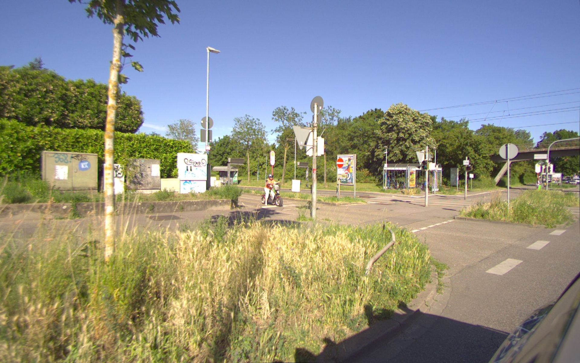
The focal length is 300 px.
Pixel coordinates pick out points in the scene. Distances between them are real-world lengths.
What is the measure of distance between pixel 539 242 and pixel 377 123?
4006 centimetres

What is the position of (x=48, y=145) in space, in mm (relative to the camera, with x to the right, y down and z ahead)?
(-7405, -990, 9335)

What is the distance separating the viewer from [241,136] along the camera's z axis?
44840mm

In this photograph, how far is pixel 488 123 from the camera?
54762 mm

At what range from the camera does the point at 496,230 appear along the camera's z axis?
925 centimetres

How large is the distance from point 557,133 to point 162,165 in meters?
87.1

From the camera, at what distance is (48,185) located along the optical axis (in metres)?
8.67

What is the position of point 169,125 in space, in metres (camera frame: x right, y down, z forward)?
(-23.71, -10.30, 60.71)

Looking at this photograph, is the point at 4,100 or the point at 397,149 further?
the point at 397,149

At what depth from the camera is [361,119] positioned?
46.4 meters

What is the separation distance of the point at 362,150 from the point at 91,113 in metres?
40.4

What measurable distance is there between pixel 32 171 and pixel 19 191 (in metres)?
1.94

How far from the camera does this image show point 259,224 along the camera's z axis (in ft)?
28.1

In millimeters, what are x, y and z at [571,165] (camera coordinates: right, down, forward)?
(59820, -2646, 62920)

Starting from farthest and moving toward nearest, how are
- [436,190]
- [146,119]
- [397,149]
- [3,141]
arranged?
[397,149], [436,190], [146,119], [3,141]

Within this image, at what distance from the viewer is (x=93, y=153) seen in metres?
9.90

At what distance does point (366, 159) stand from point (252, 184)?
1781 centimetres

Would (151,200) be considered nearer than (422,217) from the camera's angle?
Yes

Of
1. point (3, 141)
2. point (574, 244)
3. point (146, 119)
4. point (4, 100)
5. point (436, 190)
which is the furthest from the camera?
point (436, 190)

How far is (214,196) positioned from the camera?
11.5 m

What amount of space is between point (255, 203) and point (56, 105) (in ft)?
30.4

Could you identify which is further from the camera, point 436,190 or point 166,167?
point 436,190

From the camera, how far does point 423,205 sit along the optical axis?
17.3 m
